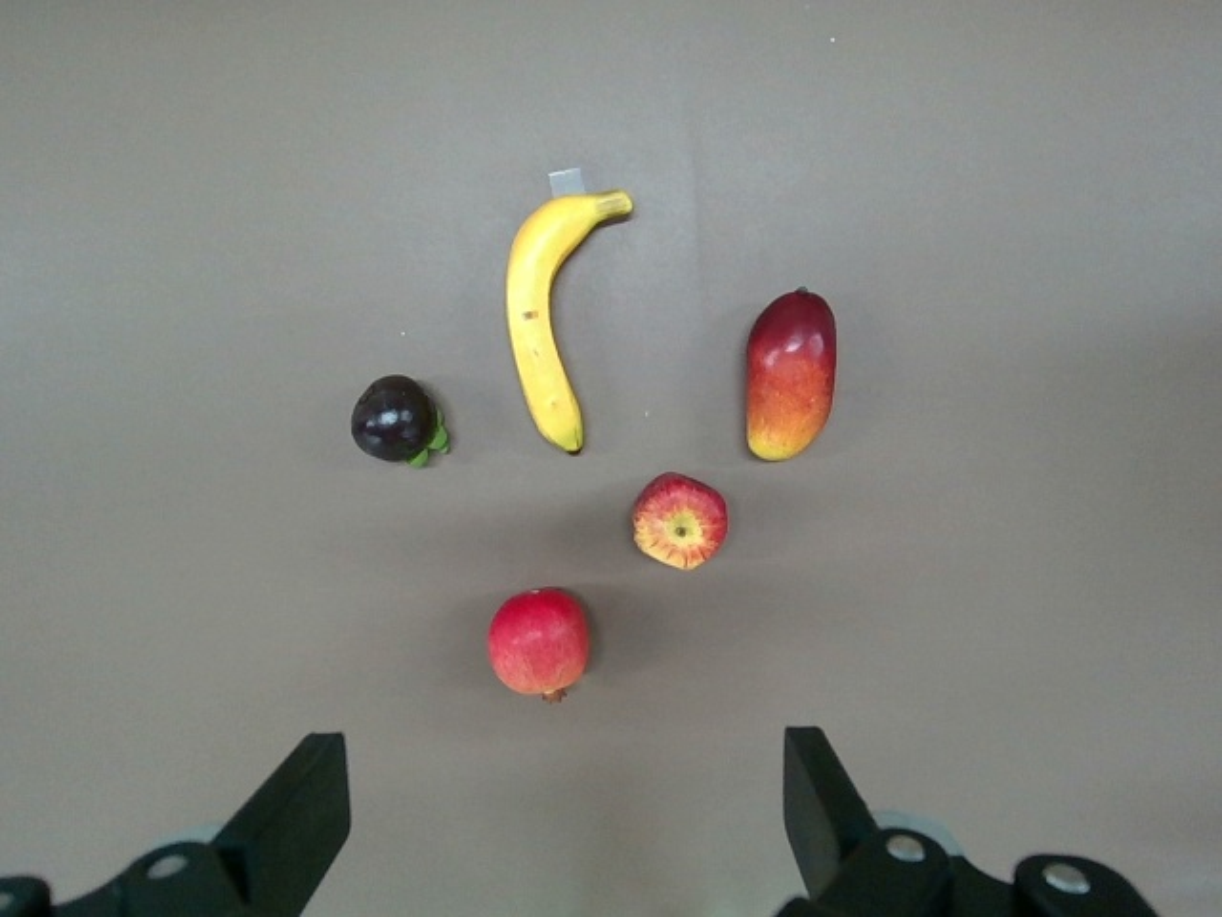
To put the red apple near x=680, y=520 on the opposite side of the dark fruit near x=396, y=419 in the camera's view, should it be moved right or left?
Left.
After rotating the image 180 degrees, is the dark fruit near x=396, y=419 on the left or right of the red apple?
Right.
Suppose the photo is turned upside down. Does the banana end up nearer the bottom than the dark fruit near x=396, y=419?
Yes.
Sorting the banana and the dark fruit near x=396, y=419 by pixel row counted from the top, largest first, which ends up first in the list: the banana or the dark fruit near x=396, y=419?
The dark fruit.
